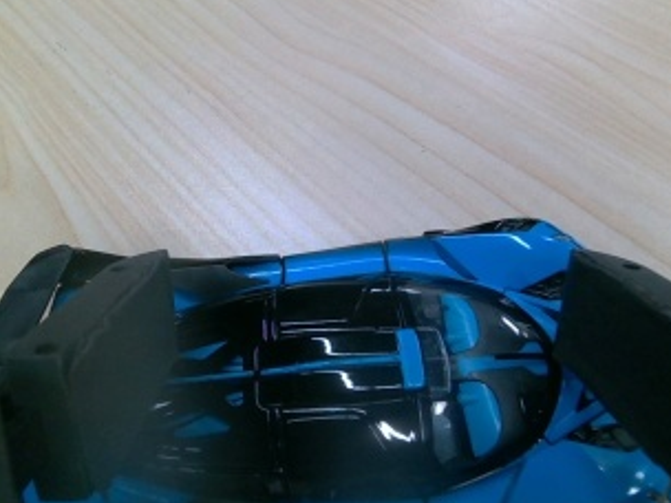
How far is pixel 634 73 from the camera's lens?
16.3cm

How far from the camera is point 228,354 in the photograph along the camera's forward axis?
0.310 ft

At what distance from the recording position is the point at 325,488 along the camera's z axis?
0.088 meters

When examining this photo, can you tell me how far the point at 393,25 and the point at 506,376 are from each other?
0.138 meters

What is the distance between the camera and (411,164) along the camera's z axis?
15.3 cm

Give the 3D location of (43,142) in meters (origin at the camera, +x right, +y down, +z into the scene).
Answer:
(-0.103, -0.039, 0.165)

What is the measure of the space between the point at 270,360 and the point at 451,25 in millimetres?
147

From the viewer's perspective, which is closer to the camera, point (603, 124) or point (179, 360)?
point (179, 360)

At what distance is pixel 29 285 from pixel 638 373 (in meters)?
0.117

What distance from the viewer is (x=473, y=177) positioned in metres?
0.149

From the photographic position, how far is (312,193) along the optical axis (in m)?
0.150

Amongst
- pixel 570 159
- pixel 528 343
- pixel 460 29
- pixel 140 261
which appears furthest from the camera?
pixel 460 29

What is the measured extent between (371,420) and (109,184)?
0.388 feet

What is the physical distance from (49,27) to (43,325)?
18.2cm

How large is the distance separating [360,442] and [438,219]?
7.6cm

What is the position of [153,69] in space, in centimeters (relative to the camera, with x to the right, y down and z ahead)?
(-6.9, -6.9, 17.8)

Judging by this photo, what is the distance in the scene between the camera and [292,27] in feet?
0.602

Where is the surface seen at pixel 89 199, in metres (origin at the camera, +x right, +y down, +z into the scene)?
(-0.080, -0.017, 0.154)

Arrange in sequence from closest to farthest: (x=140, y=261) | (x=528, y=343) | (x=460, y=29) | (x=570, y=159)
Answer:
(x=140, y=261) → (x=528, y=343) → (x=570, y=159) → (x=460, y=29)

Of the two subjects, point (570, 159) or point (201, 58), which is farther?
point (201, 58)

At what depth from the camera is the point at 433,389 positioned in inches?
3.61

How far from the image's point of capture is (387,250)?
113 mm

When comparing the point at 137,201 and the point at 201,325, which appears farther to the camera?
the point at 137,201
